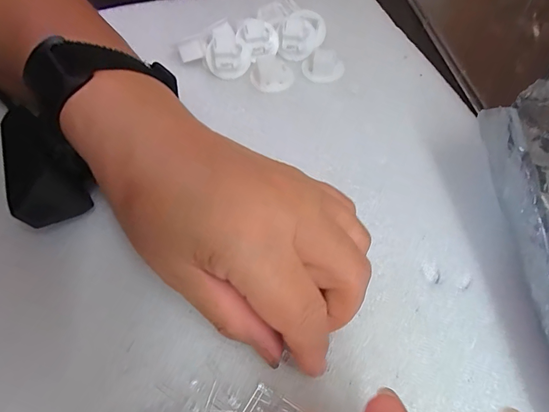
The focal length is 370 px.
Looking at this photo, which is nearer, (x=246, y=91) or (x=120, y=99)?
(x=120, y=99)

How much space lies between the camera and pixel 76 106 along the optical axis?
0.570 feet

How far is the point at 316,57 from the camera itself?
28.4 centimetres

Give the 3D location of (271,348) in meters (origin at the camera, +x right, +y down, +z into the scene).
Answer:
(-0.001, 0.061, 0.161)

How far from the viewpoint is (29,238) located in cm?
21.5

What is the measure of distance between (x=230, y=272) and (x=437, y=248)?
0.13m

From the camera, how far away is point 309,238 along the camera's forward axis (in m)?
0.15

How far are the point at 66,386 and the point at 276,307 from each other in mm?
107

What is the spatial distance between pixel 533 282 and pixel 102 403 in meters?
0.20

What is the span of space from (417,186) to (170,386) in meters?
0.17

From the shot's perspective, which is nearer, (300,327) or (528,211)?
(300,327)

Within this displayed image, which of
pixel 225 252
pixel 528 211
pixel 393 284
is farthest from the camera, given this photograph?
pixel 393 284

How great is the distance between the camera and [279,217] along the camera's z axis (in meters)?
0.14

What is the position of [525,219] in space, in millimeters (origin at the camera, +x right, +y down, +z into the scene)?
(122, 6, 170)

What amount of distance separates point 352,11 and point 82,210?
0.982 feet

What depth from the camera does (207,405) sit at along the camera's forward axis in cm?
16.5

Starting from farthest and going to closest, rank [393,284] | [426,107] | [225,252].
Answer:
[426,107]
[393,284]
[225,252]

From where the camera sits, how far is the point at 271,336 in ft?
0.52

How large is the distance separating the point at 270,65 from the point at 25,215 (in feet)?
0.60

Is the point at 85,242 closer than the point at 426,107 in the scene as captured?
Yes

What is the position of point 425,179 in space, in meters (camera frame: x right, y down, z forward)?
(0.095, -0.017, 0.225)

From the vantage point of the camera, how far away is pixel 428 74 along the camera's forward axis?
0.28 meters

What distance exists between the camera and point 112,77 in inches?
7.18
